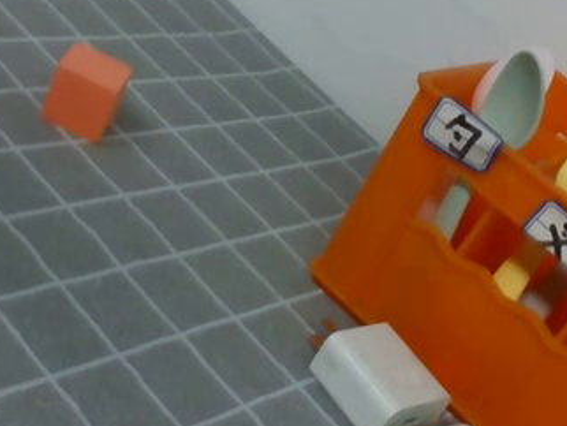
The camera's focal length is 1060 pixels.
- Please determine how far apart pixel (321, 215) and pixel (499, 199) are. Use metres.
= 0.157
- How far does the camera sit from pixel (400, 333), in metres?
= 0.581
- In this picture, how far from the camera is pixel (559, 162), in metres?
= 0.571
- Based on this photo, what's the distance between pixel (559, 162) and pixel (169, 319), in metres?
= 0.220
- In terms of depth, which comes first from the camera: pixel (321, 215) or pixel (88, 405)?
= pixel (88, 405)
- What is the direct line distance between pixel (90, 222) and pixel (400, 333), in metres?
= 0.177
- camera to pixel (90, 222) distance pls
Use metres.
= 0.545
